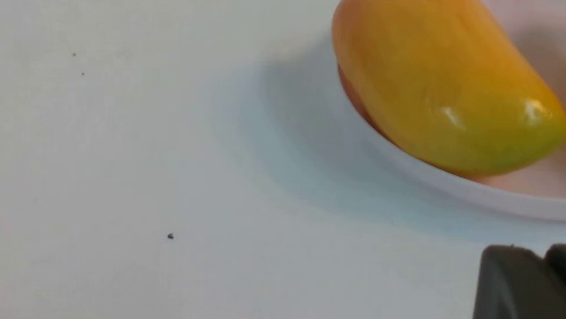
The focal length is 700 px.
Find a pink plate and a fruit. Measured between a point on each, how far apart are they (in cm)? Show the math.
Pink plate: at (548, 2), depth ≈ 38.2 cm
Fruit: at (437, 75), depth ≈ 26.6 cm
Difference in the image plane ≈ 10.2 cm
Depth difference = 38.2 − 26.6 = 11.6 cm
Straight-line distance = √(difference in the image plane² + depth difference²) = √(10.2² + 11.6²) = 15.4 cm
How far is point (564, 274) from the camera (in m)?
0.10
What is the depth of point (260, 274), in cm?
27.1
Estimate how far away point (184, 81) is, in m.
0.37
